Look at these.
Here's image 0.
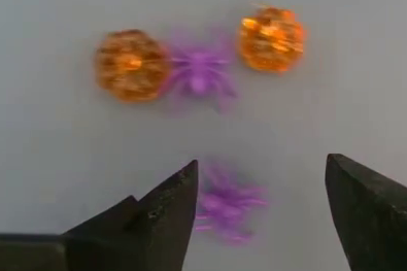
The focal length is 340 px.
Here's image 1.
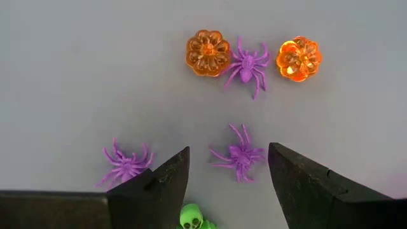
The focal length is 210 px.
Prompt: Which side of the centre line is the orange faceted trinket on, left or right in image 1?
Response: Right.

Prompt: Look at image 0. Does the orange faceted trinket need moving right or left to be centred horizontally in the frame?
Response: Right.

